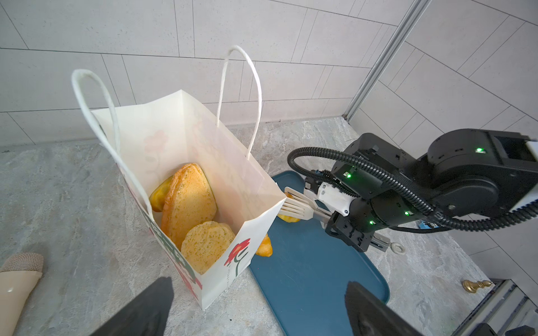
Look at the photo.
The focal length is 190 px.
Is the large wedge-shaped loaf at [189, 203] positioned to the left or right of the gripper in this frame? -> left
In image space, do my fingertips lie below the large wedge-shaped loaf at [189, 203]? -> yes
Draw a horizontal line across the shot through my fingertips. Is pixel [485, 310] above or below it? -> below
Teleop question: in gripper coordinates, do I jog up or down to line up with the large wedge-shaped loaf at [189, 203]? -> down
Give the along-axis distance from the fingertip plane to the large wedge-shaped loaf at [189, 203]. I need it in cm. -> 21.4 cm
